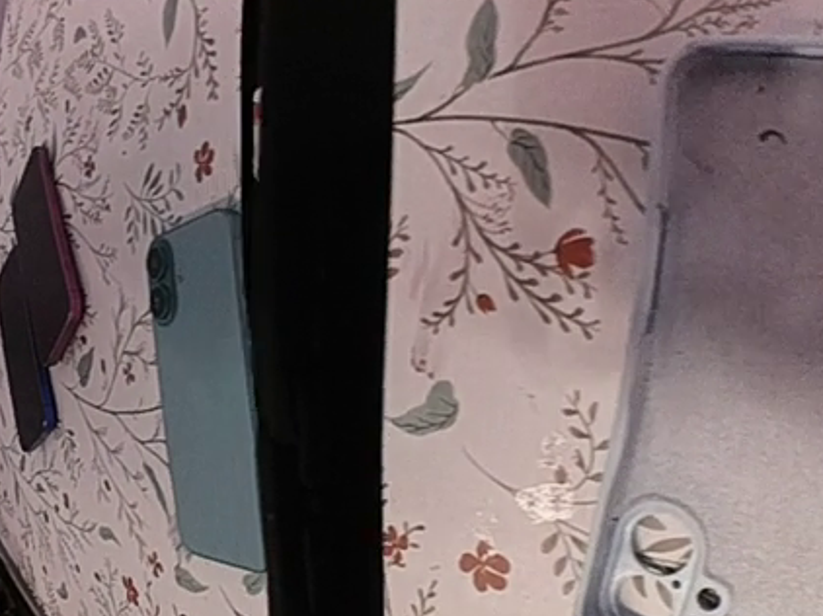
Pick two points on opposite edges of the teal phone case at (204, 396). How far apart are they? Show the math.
Physical size: about 14.7 cm
Opposite edges: (192, 219), (215, 557)
Size in the image = sqrt((215 - 192)^2 + (557 - 219)^2) = 339 px
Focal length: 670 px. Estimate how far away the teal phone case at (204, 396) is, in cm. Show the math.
Distance = focal length * physical size / size in the image = 670 * 14.7 / 339 = 29.1 cm
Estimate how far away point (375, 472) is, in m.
0.060
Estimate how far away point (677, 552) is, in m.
0.140
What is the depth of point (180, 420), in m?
0.290
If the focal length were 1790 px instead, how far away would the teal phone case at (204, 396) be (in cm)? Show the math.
Distance = focal length * physical size / size in the image = 1790 * 14.7 / 339 = 77.6 cm
